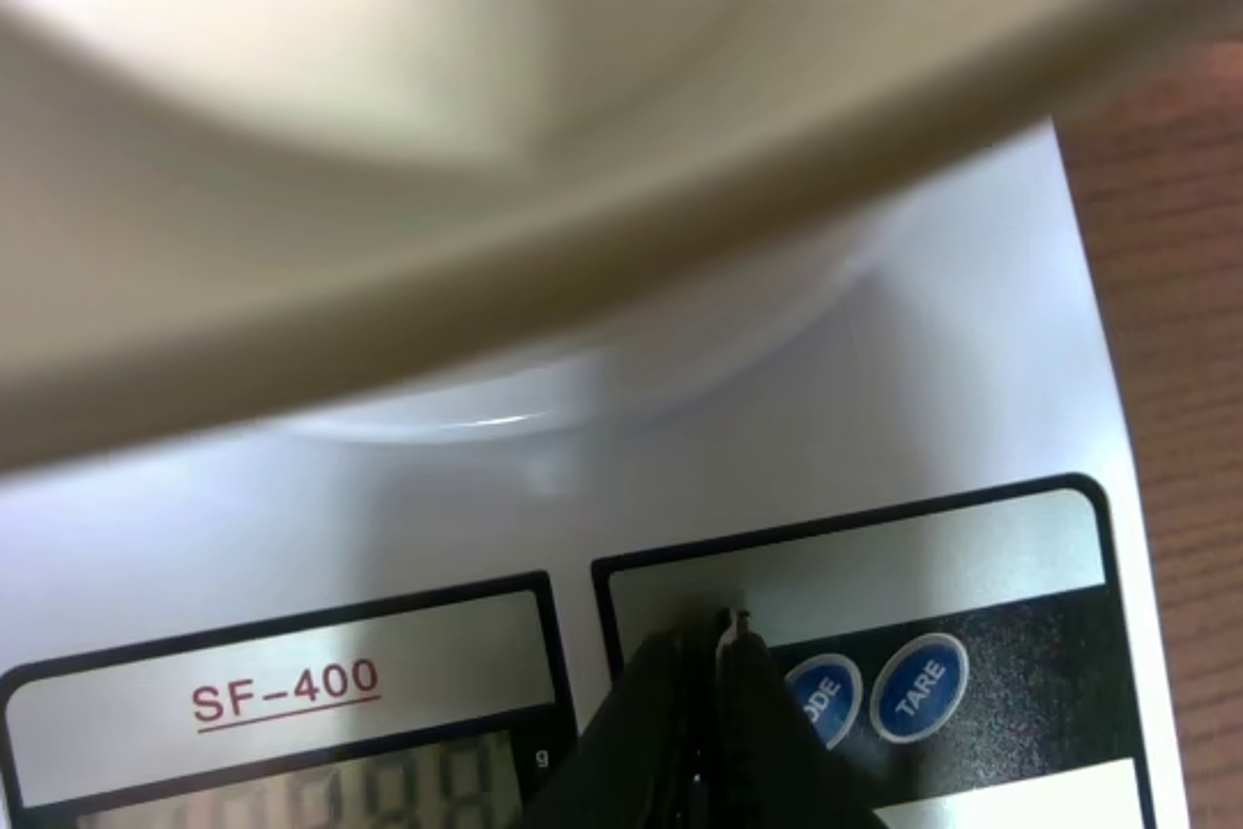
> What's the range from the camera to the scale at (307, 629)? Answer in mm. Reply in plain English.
Its depth is about 92 millimetres.
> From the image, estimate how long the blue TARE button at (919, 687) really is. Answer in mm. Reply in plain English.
About 15 millimetres, I think.
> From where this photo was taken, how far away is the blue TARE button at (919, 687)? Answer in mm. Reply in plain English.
Roughly 97 millimetres from the viewpoint.
